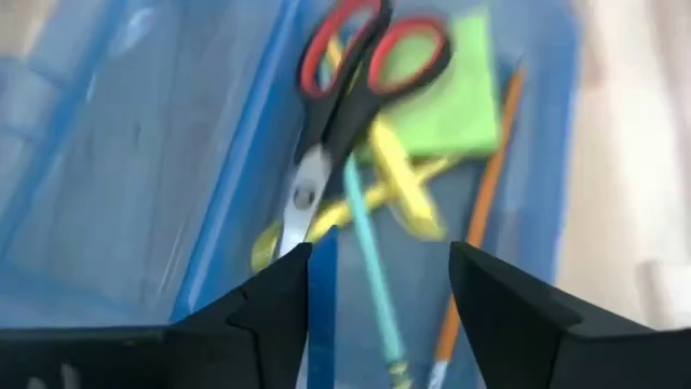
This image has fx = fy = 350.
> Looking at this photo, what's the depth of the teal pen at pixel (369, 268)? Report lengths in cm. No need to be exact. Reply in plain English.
From where the picture was taken, the teal pen at pixel (369, 268) is about 17 cm away.
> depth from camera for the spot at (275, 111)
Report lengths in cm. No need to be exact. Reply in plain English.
The camera is separated from the spot at (275, 111) by 18 cm.
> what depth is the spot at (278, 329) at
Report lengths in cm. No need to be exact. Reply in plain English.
The spot at (278, 329) lies at roughly 7 cm from the camera.
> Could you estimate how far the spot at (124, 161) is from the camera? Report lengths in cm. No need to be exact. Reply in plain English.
Seen from the camera, the spot at (124, 161) lies at a depth of 19 cm.
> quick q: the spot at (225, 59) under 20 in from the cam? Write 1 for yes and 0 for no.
1
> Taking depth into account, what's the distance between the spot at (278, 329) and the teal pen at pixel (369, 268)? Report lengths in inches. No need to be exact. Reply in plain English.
Measured in 3D, the distance from the spot at (278, 329) to the teal pen at pixel (369, 268) is 4 in.
